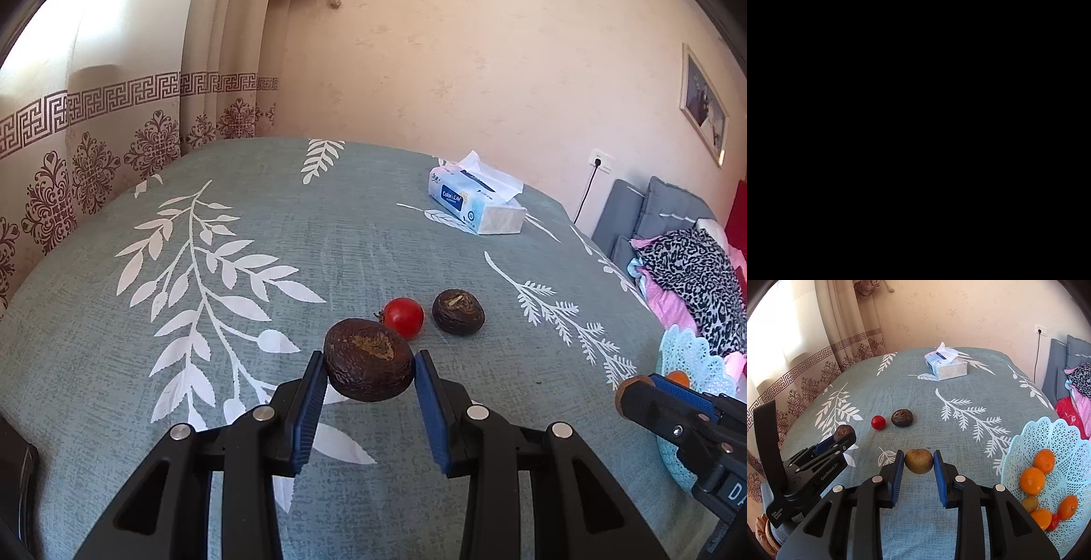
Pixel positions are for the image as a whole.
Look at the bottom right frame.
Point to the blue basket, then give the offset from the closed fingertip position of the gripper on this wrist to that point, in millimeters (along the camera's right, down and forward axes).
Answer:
[1026, 443], offset (159, -3, 14)

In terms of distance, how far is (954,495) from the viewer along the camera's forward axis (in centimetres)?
6.7

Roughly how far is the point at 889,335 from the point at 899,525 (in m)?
1.242

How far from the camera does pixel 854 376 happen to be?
0.494 m

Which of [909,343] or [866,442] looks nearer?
[866,442]

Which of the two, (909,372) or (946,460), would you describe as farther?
(909,372)

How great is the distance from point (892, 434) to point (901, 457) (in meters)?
0.142

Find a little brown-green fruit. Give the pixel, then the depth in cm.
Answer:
(918, 461), 11.0 cm

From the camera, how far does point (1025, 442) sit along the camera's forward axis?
0.465 feet

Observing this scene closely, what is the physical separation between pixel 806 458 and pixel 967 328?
1215 millimetres

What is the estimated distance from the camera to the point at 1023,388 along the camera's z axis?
266 mm

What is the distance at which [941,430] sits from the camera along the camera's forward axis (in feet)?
0.760

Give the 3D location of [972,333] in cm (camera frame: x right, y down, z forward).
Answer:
(45.9, -73.3, 85.0)

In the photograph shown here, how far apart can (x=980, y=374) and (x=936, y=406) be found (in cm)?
19.4

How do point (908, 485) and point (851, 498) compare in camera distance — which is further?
point (908, 485)

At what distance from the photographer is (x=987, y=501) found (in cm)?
6.0

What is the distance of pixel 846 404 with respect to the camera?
35.1 centimetres

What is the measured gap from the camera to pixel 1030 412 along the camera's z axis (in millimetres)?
210

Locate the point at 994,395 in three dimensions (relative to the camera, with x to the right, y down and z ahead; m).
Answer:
(0.182, -0.061, 0.271)
